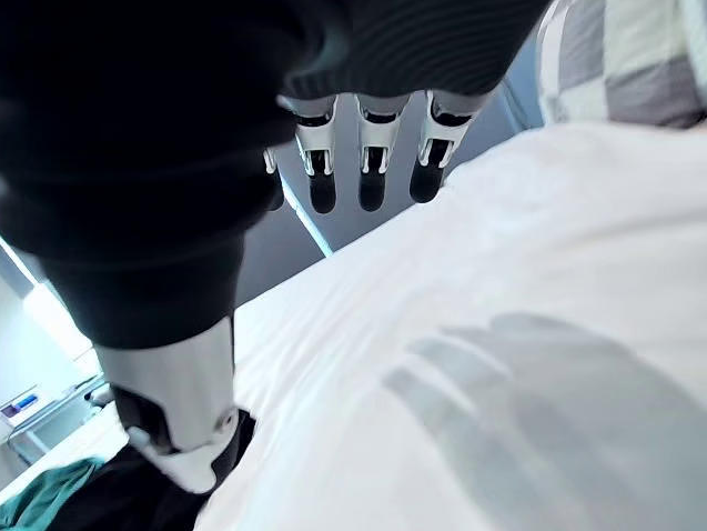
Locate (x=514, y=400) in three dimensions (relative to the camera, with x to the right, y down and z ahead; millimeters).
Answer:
(86, 73, 190)

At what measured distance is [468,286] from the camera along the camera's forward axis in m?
0.323

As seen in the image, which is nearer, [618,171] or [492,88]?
[492,88]

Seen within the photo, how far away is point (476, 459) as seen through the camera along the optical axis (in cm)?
17.2

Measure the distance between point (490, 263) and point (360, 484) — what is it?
0.231 m

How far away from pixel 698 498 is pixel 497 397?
0.090m

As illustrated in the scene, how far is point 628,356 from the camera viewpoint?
0.177 m

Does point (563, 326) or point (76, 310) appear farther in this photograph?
point (563, 326)

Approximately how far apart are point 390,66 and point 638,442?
16.5 cm

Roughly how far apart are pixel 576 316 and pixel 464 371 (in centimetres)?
7.5

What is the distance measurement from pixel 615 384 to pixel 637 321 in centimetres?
4.5

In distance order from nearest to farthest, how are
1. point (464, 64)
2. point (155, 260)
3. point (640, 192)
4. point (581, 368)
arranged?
point (155, 260) → point (464, 64) → point (581, 368) → point (640, 192)

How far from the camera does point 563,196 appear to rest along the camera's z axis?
15.02 inches

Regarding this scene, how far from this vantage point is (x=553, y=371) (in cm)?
19.2

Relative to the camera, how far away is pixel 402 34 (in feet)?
0.257

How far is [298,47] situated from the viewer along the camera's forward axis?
0.057 metres

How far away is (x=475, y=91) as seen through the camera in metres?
0.096

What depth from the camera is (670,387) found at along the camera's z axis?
0.498 feet

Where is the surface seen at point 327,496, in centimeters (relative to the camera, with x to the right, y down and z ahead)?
(-1.5, 13.9, 20.5)

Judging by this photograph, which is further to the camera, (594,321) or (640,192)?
(640,192)

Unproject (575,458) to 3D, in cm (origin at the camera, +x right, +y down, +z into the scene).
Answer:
(9.3, 8.1, 14.8)

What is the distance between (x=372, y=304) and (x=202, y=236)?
0.359 meters

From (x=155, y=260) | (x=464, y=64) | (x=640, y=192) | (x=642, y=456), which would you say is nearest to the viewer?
(x=155, y=260)
